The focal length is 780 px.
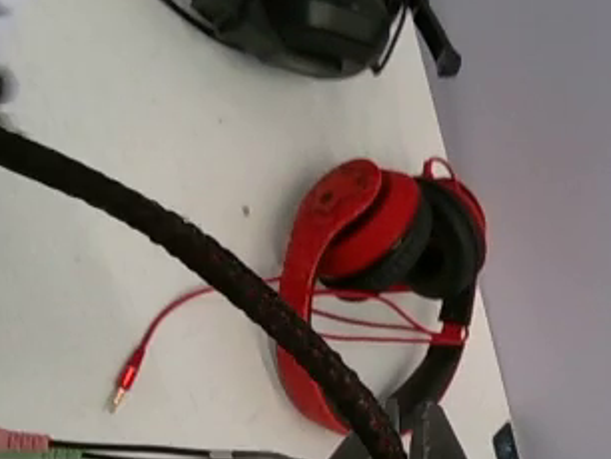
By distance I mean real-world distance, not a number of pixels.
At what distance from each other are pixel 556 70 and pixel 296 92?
0.190 m

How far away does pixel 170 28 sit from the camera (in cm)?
47.7

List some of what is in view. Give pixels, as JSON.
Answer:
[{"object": "braided black cable", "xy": [158, 228]}]

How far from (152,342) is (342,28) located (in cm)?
20.9

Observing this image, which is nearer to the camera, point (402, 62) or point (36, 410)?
point (36, 410)

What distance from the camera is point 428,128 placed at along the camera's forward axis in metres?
0.634

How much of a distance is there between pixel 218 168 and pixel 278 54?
0.248 feet

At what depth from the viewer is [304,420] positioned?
0.521 meters

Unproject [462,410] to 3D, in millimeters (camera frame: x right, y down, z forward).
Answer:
(132, 152, 642)

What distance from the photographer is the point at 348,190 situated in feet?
1.591

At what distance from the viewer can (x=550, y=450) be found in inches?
26.80

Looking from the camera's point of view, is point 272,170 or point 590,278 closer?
point 272,170

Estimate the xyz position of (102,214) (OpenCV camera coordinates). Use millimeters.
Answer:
(-104, -6, 436)

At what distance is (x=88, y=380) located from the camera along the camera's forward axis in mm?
422

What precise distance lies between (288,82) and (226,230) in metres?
0.112

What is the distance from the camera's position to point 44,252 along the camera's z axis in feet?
1.357

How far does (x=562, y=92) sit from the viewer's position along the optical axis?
568 mm

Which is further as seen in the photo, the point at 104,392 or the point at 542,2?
the point at 542,2
